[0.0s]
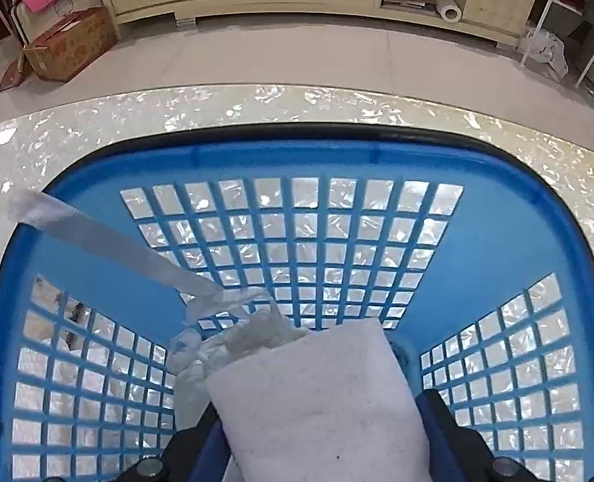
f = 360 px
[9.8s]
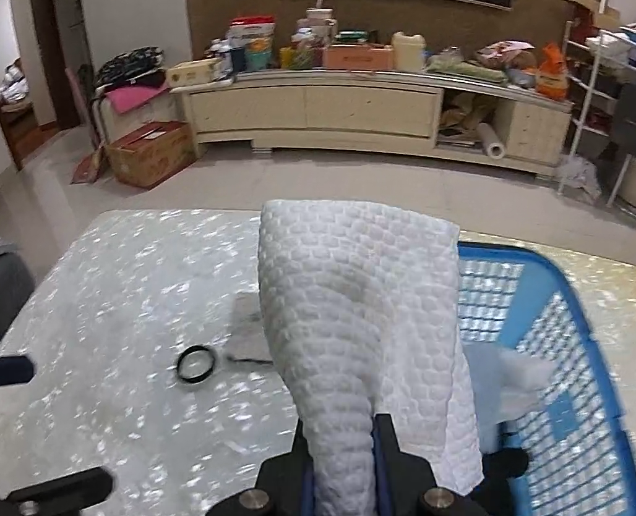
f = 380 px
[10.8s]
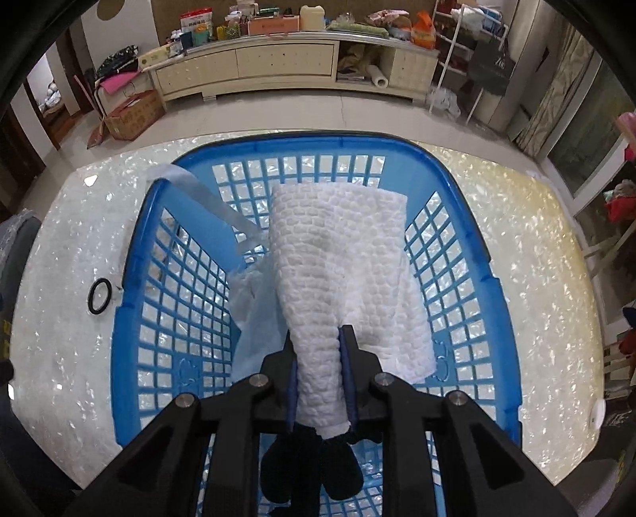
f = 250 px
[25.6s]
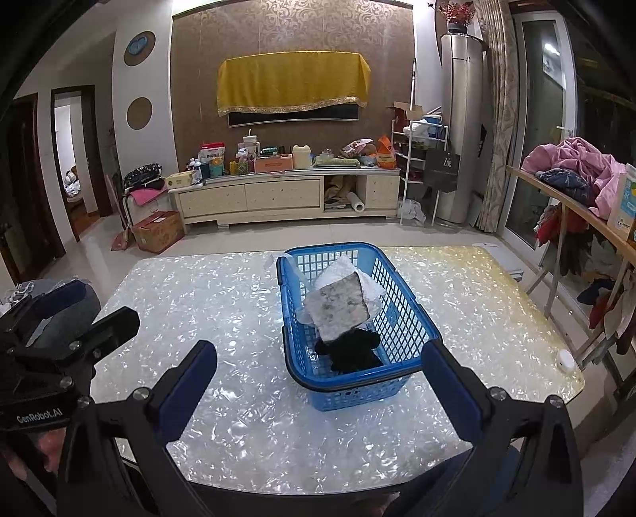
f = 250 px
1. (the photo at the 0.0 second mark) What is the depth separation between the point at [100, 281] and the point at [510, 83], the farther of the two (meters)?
I'd say 0.968 m.
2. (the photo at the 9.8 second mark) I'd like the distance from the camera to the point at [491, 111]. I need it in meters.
About 1.693 m from the camera.
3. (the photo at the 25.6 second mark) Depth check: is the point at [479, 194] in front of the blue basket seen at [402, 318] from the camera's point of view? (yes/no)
No
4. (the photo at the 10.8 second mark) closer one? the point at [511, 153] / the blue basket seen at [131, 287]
The blue basket seen at [131, 287], by the look of it.
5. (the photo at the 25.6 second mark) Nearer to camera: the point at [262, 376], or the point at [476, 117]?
The nearer one is the point at [262, 376].
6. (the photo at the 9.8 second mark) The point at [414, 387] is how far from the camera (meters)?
The camera is 0.105 m from the point at [414, 387].
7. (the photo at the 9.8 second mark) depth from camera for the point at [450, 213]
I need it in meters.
I'd estimate 1.364 m.
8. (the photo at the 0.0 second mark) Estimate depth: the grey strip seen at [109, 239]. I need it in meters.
About 0.114 m from the camera.
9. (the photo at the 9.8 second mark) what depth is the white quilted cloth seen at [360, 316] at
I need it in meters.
About 0.107 m.
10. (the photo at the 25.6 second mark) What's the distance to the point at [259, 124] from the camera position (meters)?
Around 1.636 m.
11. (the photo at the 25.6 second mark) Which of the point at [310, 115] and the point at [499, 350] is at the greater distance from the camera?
I'd go with the point at [310, 115].
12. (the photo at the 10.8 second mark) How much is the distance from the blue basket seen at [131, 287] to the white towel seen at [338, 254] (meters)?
0.101 m
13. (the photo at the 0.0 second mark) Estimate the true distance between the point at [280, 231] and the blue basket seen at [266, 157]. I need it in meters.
Around 0.035 m, point to point.
